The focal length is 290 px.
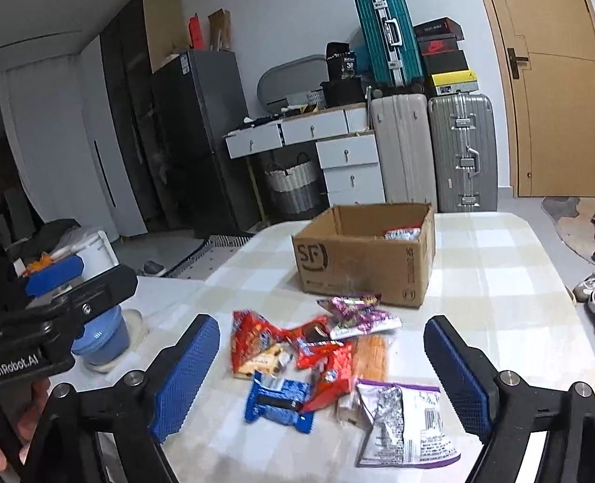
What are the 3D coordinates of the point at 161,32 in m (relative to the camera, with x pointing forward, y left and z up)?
(1.964, 1.328, 1.944)

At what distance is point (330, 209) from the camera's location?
0.577 metres

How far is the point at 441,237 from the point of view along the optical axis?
1.865 feet

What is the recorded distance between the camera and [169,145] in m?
2.254

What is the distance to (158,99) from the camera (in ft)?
6.801

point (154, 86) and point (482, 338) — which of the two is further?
point (154, 86)

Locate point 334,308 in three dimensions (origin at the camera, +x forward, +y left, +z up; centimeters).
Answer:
(39.1, -5.1, -9.3)

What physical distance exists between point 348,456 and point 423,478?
0.078 metres

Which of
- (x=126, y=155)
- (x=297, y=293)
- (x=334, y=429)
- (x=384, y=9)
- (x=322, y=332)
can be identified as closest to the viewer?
(x=334, y=429)

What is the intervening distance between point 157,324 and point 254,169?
5.868 feet

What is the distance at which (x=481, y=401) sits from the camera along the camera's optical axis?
0.186ft

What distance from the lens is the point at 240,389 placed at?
1.087 ft

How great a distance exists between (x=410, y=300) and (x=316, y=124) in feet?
5.002

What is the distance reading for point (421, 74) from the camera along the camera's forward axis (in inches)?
53.20

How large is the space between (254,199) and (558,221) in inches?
90.94

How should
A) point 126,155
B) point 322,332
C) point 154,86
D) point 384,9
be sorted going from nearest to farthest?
point 322,332 < point 384,9 < point 154,86 < point 126,155

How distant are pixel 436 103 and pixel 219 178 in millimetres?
1607

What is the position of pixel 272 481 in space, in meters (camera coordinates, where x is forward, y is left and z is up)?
(0.212, 0.031, -0.235)

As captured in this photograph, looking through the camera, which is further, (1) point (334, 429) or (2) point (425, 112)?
(2) point (425, 112)

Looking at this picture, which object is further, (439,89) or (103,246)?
(439,89)

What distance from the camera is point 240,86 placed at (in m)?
2.232

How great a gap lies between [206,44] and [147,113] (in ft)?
2.741

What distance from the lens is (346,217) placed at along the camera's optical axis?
58.8 cm
